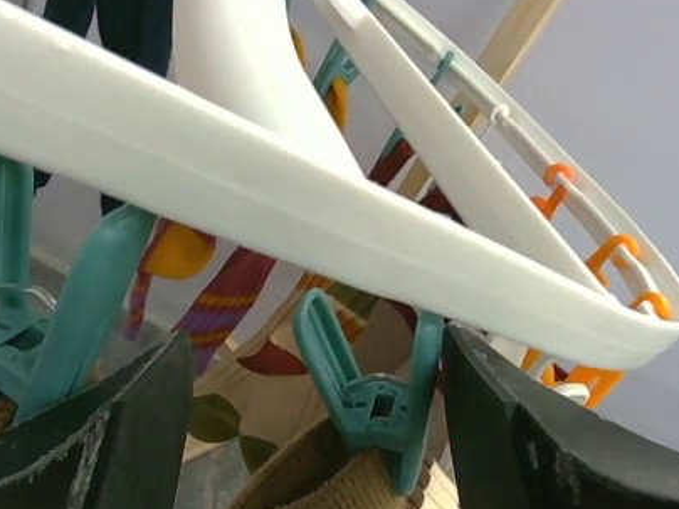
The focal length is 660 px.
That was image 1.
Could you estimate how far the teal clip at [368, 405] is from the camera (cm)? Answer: I'd say 14.1 cm.
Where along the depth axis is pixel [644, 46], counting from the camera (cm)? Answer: It's 51.2 cm away.
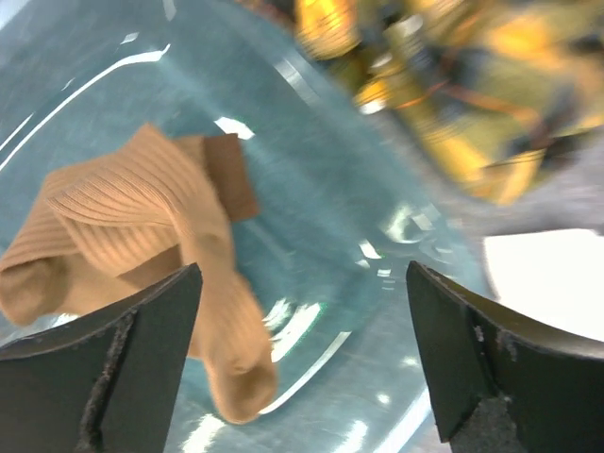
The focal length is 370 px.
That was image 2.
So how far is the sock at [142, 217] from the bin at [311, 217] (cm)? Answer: Approximately 13.3 cm.
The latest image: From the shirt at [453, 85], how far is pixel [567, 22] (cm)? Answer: It's about 10.4 cm.
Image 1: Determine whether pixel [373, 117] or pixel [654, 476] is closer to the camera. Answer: Pixel [654, 476] is nearer.
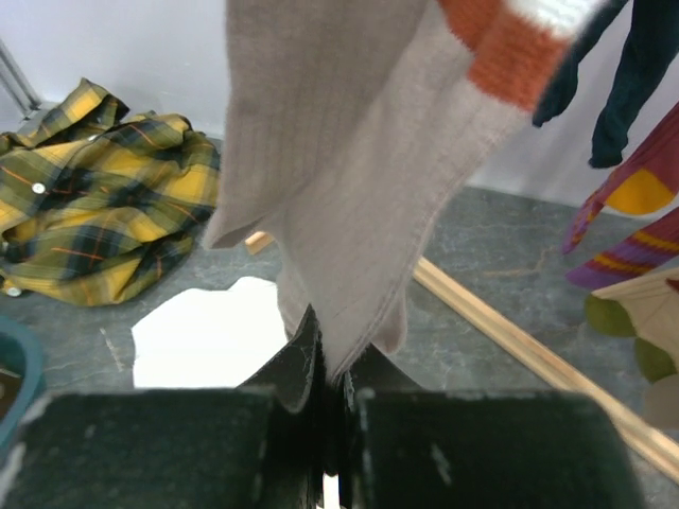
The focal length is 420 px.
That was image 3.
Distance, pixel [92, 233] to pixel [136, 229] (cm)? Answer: Somewhere around 5.1 cm.
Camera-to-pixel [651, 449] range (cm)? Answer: Somewhere near 42.8 cm.
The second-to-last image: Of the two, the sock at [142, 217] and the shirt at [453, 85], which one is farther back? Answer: The shirt is the farther one.
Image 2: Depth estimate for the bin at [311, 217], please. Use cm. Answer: Roughly 30.0 cm.
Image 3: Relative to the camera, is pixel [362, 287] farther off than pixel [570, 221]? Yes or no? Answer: No.
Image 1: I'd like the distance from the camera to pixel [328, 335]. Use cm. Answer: Roughly 13.8 cm.
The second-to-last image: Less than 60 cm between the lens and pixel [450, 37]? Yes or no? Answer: Yes.
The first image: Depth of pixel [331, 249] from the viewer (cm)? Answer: 9.6 cm, roughly.
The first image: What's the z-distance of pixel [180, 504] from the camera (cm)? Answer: Its depth is about 59.0 cm.
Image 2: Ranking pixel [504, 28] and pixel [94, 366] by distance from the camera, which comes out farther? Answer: Pixel [504, 28] is farther.
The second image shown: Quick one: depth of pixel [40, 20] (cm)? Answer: Approximately 24.9 cm.
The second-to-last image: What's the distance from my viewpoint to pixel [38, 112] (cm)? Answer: 25.2 cm.
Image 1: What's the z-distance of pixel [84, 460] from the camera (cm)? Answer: That's 8.0 cm.
